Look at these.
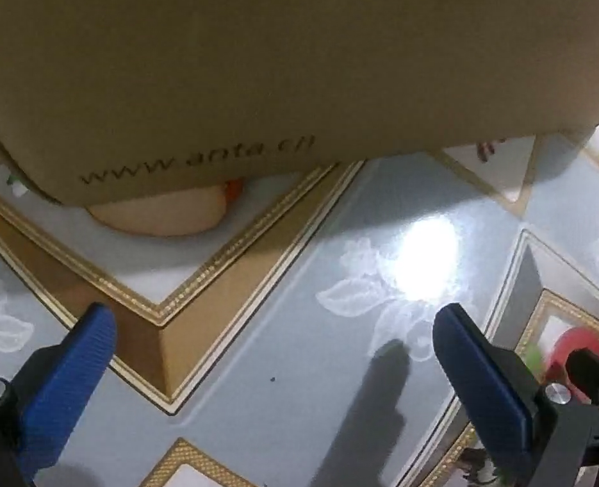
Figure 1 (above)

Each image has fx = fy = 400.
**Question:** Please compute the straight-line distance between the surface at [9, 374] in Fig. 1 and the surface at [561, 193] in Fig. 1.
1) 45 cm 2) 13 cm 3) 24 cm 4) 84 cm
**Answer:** 3) 24 cm

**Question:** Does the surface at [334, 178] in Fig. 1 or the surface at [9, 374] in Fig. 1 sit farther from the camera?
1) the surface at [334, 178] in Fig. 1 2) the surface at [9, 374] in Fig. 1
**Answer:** 1) the surface at [334, 178] in Fig. 1

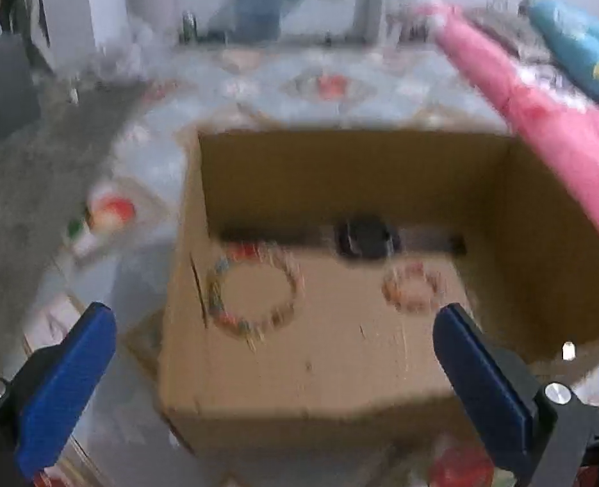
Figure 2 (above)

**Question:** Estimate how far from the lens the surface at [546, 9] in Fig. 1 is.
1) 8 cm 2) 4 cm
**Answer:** 1) 8 cm

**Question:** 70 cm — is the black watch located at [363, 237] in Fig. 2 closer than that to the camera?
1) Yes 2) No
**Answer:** 1) Yes

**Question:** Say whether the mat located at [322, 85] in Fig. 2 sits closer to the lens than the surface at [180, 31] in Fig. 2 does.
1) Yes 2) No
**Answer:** 1) Yes

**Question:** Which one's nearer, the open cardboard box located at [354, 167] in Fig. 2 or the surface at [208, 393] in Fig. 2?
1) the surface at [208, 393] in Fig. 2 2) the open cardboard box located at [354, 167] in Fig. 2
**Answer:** 1) the surface at [208, 393] in Fig. 2

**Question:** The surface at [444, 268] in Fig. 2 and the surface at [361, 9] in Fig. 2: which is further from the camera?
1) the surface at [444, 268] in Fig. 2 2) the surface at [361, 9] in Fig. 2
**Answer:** 2) the surface at [361, 9] in Fig. 2

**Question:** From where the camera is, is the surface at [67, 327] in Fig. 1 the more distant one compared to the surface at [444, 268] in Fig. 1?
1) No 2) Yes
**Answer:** 1) No

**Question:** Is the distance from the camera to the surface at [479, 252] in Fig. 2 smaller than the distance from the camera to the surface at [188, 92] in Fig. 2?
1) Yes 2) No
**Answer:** 1) Yes

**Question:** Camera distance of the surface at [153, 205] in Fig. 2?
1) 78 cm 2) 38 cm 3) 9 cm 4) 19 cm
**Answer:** 2) 38 cm

